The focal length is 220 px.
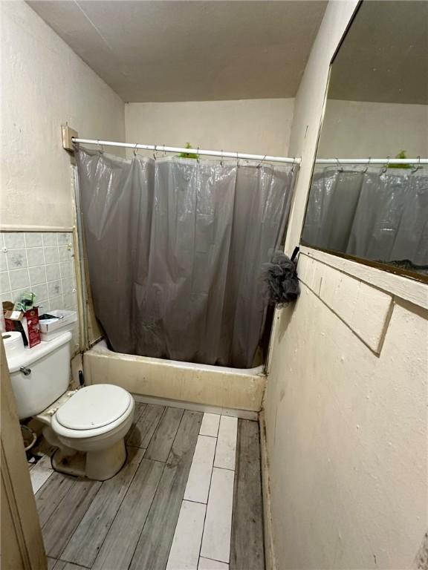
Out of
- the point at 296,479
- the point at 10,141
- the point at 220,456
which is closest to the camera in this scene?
the point at 296,479

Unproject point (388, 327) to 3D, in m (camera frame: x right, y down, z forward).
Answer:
(0.28, 0.07, 0.35)

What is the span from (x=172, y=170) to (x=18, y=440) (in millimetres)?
1375

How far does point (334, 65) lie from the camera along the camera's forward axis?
78 cm

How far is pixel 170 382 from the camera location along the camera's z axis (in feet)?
4.98

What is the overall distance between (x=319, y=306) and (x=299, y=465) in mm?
491

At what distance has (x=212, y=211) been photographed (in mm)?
1342

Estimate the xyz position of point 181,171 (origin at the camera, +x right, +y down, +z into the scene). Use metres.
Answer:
(-0.20, -0.69, 1.32)

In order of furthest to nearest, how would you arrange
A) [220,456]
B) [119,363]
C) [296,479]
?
[119,363] → [220,456] → [296,479]

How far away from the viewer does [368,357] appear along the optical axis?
0.40m

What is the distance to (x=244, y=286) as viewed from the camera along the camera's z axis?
1.45 meters

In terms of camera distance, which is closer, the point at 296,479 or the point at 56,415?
the point at 296,479

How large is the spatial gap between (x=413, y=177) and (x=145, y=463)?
5.36 feet

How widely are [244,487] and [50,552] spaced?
844 millimetres

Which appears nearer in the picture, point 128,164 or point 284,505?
point 284,505

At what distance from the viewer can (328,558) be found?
439 mm

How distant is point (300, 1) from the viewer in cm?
93

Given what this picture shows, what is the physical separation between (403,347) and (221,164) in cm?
128

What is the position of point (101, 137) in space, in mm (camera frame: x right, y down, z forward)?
(-828, -1085, 1590)

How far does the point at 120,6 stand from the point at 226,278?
1.42m

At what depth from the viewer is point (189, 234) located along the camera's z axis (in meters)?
1.38

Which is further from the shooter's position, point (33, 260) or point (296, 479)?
point (33, 260)

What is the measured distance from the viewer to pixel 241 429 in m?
1.43
